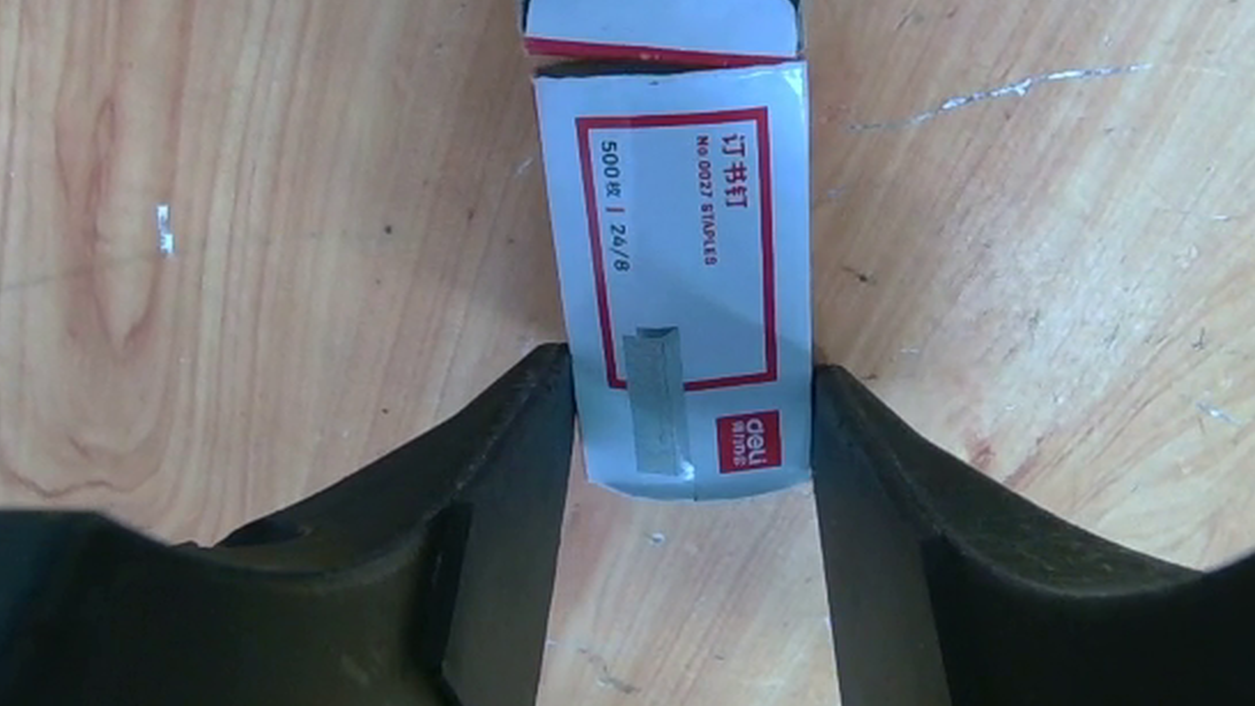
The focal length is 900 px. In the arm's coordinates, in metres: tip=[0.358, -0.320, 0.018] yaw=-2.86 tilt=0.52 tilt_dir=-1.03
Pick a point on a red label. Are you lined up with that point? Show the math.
Red label: at (750, 438)
Where the gripper would land: (690, 372)
Gap right in the image ≈ 0.011 m
Gap up in the image ≈ -0.005 m
Image right, in the arm's axes = (cos(yaw), sin(yaw)) = (cos(-2.86), sin(-2.86)) = (-0.961, -0.278)
Image up, in the arm's axes = (-sin(yaw), cos(yaw)) = (0.278, -0.961)
Move = gap right × image right + gap up × image up = 0.011 × (-0.961, -0.278) + (-0.005) × (0.278, -0.961) = (-0.012, 0.002) m
Target = tip + move = (0.358, -0.320) + (-0.012, 0.002) = (0.346, -0.318) m
Length of the move = √((-0.012)² + 0.002²) = 0.012 m
Lined up (within 0.02 m)? 0.012 < 0.02, so yes
